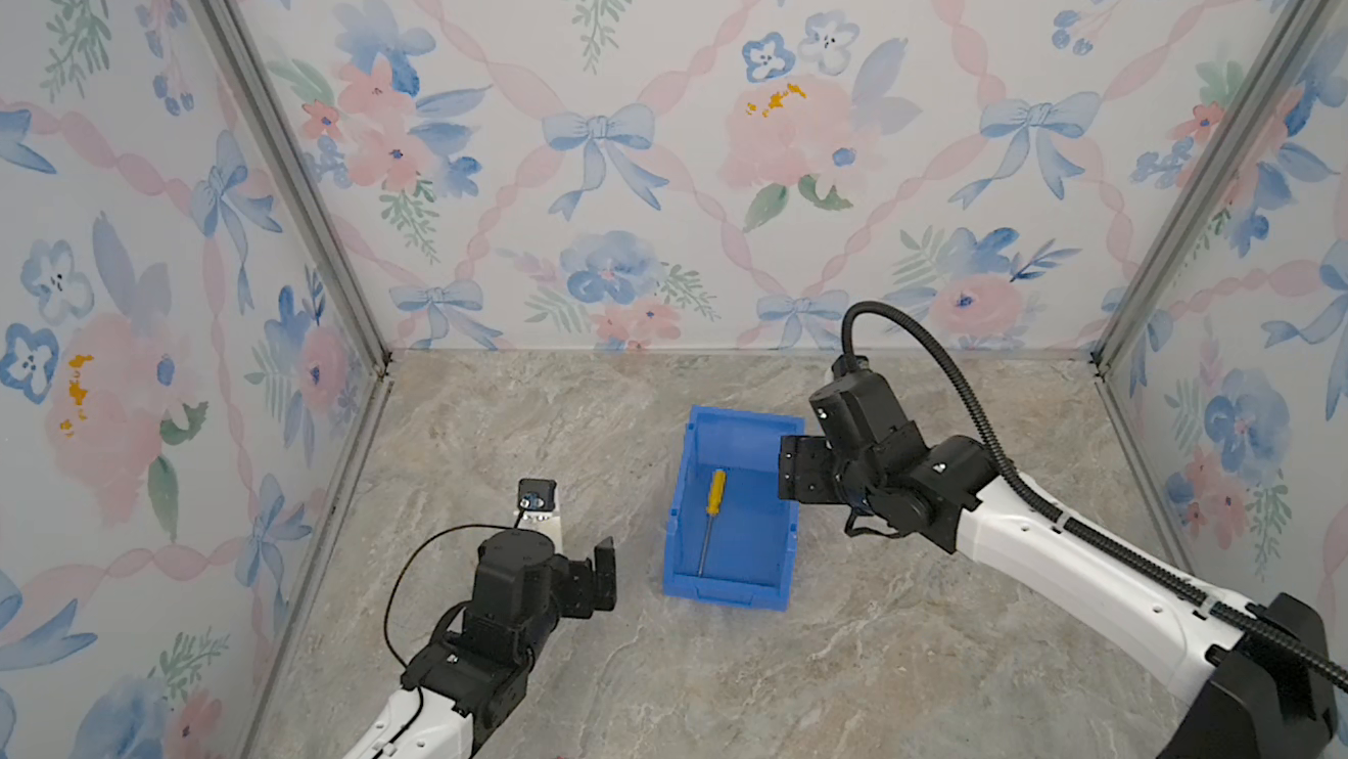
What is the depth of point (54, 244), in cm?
61.9
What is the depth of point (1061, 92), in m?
0.93
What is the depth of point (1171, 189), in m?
1.02
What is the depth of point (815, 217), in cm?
107.1
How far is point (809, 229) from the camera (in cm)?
108.9
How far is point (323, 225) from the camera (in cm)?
104.7
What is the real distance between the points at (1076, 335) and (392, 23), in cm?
107.5
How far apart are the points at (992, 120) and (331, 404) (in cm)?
100.2
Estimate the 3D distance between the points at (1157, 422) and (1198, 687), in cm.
80.3
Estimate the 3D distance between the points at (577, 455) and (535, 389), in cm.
15.3
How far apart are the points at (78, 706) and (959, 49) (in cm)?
111.4
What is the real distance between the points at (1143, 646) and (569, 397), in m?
0.86
